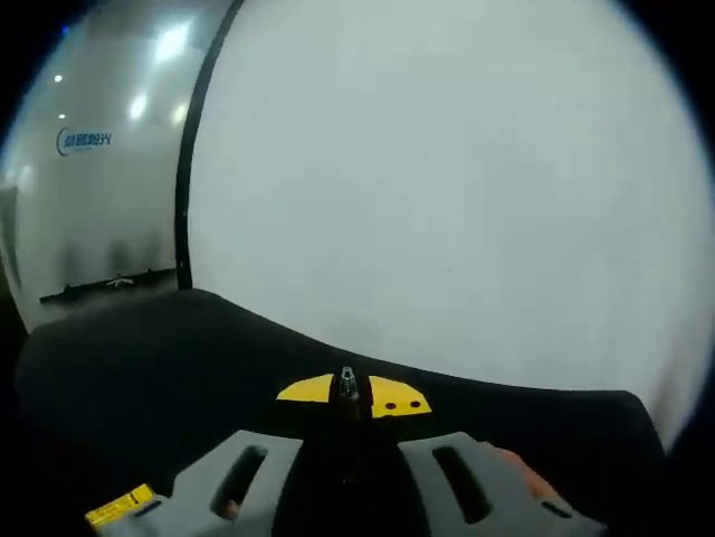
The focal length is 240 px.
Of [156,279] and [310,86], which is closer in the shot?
[310,86]

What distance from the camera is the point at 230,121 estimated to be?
482 mm

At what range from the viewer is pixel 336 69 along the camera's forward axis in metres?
0.319

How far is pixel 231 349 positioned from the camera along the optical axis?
349 millimetres

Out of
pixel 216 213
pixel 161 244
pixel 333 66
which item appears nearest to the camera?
pixel 333 66

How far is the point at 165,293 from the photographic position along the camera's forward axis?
22.63 inches

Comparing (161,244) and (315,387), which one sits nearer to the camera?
(315,387)

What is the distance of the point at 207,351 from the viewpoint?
1.075 feet

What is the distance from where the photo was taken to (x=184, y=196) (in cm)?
63.5

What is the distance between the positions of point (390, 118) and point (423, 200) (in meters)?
0.137

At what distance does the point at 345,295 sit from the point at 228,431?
0.879 ft

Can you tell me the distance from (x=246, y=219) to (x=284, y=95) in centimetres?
28.8

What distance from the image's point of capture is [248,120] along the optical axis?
0.445 meters

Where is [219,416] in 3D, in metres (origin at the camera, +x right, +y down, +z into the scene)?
(-0.158, 0.173, 0.200)

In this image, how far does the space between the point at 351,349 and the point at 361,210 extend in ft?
0.766

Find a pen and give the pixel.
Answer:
(348, 386)

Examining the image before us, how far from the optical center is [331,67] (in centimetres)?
32.2

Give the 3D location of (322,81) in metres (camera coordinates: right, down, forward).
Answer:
(-0.062, -0.347, 0.337)
